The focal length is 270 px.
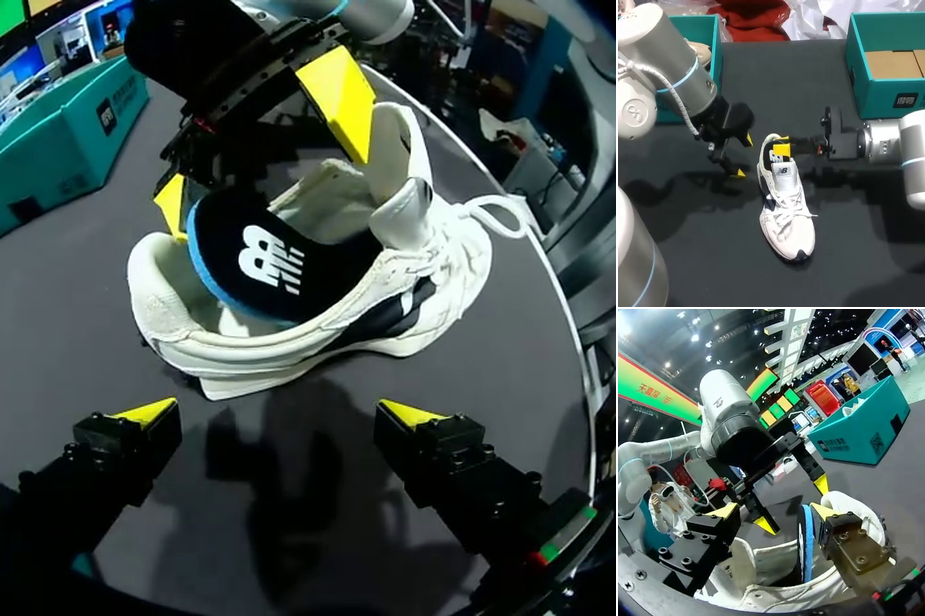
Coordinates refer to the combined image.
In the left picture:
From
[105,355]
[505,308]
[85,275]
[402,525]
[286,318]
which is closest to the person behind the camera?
[286,318]

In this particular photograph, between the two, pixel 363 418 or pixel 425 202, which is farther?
pixel 363 418

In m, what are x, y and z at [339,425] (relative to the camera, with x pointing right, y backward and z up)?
(0.024, -0.188, -0.087)

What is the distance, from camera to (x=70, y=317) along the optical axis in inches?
7.72

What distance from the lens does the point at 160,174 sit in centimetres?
28.3

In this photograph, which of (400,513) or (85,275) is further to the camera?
(85,275)

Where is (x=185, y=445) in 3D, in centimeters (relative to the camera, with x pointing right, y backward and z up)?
(-9.0, -17.0, -10.4)

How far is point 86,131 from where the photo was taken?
0.663ft

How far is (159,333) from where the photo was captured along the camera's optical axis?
0.108 meters

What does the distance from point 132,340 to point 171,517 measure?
0.153 meters

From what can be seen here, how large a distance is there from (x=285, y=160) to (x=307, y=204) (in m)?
0.206

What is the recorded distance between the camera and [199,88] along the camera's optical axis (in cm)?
10.9

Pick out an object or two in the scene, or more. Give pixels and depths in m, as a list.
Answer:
- half-raised insole (275, 263): 0.124 m

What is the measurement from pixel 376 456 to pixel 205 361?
0.476ft

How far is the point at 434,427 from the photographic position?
0.249ft

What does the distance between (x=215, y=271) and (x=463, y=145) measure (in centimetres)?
56.0

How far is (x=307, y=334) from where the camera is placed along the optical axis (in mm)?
123

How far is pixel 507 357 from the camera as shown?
222 mm
